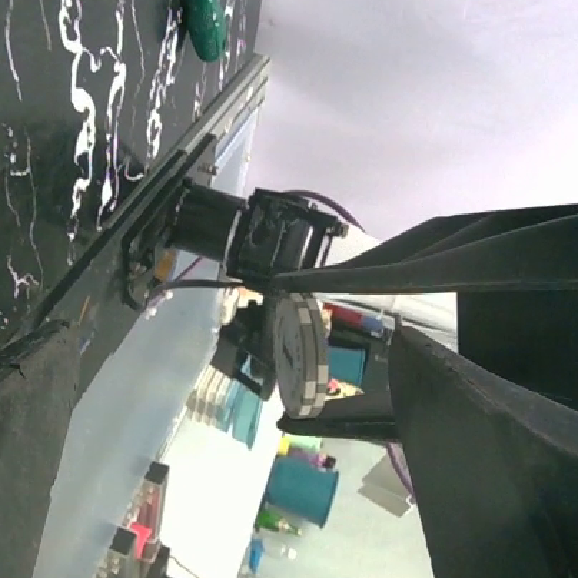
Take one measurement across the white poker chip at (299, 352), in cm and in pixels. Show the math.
Real size ≈ 3.6 cm
Edge pixels: (293, 294), (306, 418)
Size in pixels = √((306 - 293)² + (418 - 294)²) = 125 px
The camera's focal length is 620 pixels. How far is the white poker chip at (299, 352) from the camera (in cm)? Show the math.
Distance = focal length · real size / size in pixels = 620 · 3.6 / 125 = 17.9 cm
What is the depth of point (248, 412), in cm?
233.3
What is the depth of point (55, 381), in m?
0.131
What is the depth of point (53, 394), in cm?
13.1
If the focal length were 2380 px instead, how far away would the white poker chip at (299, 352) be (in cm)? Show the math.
Distance = focal length · real size / size in pixels = 2380 · 3.6 / 125 = 68.5 cm
